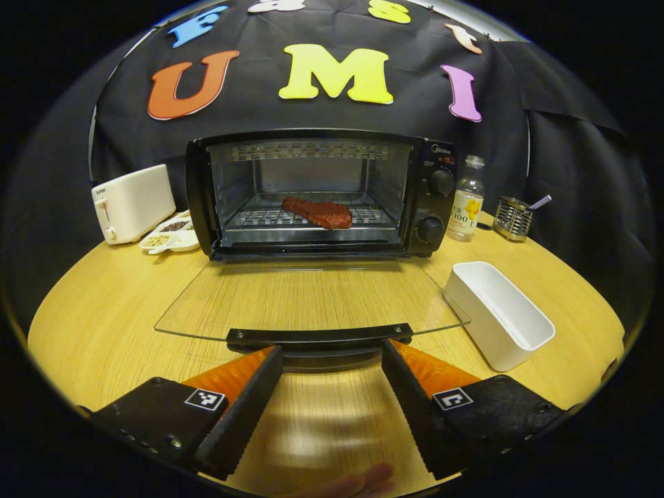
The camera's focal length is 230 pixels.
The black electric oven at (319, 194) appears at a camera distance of 43cm.
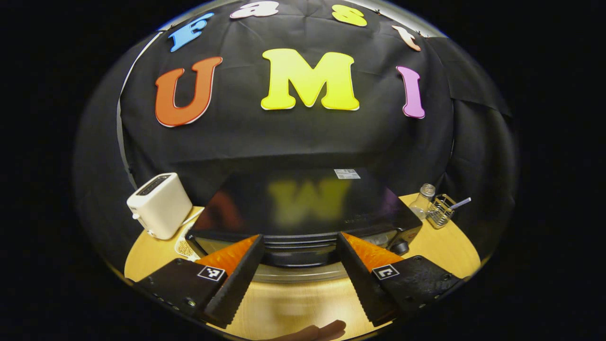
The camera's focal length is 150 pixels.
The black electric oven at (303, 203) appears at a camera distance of 20cm.
